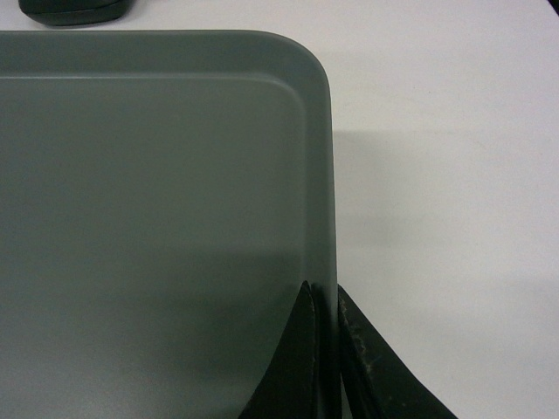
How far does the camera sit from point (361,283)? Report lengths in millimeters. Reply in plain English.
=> Point (361,283) lies at roughly 177 millimetres from the camera.
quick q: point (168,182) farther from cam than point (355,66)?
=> no
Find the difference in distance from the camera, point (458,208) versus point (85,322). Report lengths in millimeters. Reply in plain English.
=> The camera's distance to point (458,208) is greater than its distance to point (85,322) by 98 millimetres.
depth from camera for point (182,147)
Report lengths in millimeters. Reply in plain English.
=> Point (182,147) is at a depth of 134 millimetres.
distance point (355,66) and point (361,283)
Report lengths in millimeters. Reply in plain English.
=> From point (355,66) to point (361,283) it is 179 millimetres.
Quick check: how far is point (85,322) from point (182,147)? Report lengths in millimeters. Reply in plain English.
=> The direct distance between point (85,322) and point (182,147) works out to 69 millimetres.
